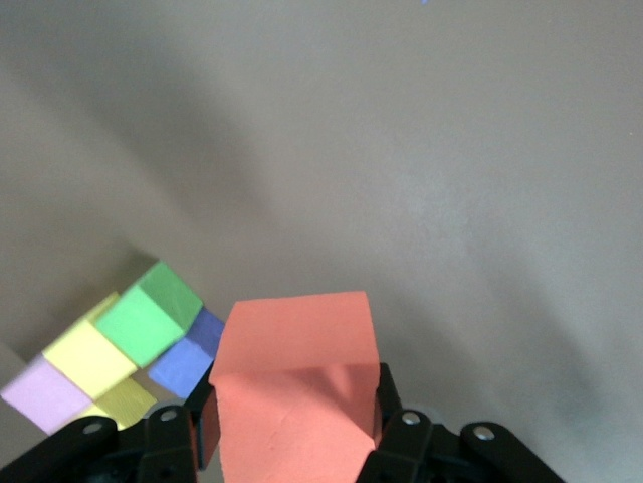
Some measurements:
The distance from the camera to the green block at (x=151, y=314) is 34 cm.
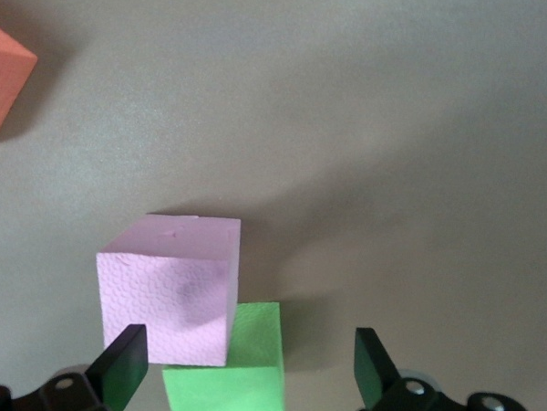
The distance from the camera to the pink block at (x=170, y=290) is 17 cm.
